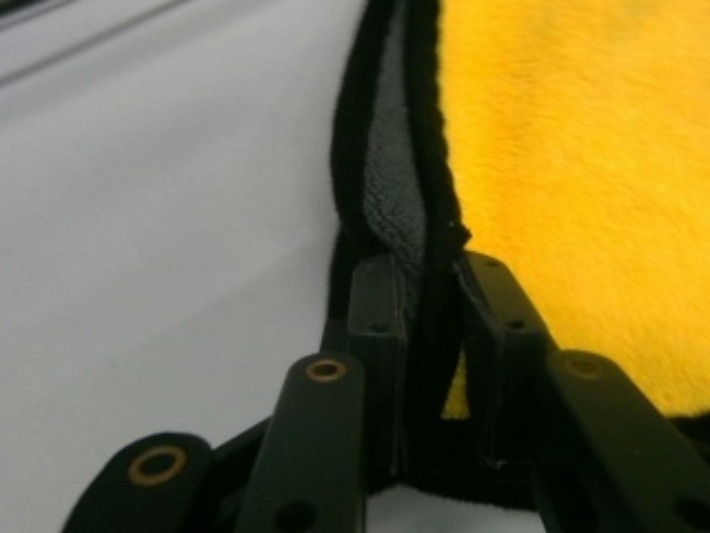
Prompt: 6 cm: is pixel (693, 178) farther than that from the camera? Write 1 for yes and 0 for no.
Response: 1

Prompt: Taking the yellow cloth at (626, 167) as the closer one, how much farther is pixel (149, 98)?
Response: It's 2.0 cm deeper.

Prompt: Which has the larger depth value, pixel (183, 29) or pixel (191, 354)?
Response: I think pixel (183, 29).

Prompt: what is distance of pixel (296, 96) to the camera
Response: 15.6 cm or so.

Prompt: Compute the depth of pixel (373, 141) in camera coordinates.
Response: Maybe 12.3 cm.

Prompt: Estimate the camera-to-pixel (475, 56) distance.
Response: Its depth is about 14.8 cm.

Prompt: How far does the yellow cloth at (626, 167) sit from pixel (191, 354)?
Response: I get 12.7 cm.

